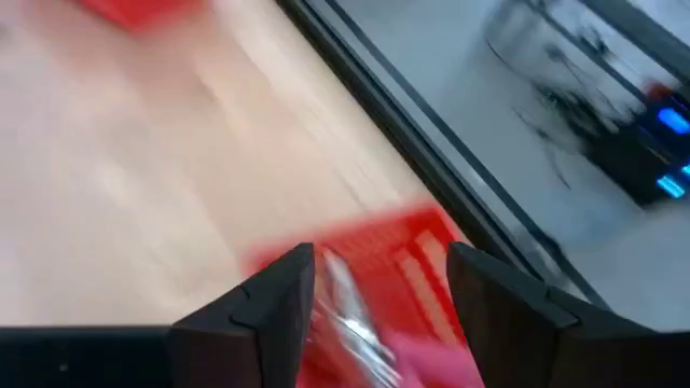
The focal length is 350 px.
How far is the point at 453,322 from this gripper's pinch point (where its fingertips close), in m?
0.098

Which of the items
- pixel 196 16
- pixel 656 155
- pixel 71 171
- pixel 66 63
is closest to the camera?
pixel 71 171

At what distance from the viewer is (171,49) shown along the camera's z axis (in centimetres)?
28.1

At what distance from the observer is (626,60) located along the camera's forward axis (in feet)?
6.406

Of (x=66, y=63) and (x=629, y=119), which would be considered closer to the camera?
(x=66, y=63)

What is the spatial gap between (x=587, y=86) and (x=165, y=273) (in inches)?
101.95

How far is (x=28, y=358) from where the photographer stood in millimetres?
36

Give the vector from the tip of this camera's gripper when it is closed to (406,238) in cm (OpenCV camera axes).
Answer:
(2.3, 0.5, 8.7)

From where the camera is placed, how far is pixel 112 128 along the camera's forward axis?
228 mm

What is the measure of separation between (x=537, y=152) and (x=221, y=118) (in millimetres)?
1852

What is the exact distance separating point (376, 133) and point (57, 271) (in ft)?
0.762

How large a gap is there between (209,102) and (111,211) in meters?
0.106

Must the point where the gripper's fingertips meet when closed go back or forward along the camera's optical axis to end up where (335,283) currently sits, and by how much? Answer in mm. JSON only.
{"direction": "forward", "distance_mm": 55}

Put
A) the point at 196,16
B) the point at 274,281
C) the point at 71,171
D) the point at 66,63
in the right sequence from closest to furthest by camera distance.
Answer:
the point at 274,281, the point at 71,171, the point at 66,63, the point at 196,16

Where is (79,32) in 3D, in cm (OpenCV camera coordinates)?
(-20.2, -12.4, 26.2)

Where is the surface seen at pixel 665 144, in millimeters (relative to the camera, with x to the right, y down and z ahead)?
(1528, -250, 1661)

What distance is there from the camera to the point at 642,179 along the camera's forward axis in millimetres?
1737

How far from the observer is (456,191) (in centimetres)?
27.3

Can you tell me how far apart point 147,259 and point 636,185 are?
2.228 meters

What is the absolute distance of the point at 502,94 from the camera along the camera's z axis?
196.0 centimetres

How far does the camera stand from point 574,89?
2115 mm

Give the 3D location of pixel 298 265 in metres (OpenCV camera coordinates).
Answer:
(-0.012, 0.017, 0.086)

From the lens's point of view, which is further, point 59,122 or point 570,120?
point 570,120

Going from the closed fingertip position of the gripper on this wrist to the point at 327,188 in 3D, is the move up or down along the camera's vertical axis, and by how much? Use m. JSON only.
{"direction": "up", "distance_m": 0.025}

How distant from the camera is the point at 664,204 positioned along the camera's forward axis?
173.1 cm

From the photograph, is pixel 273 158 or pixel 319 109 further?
pixel 319 109

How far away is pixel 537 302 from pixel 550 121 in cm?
224.0
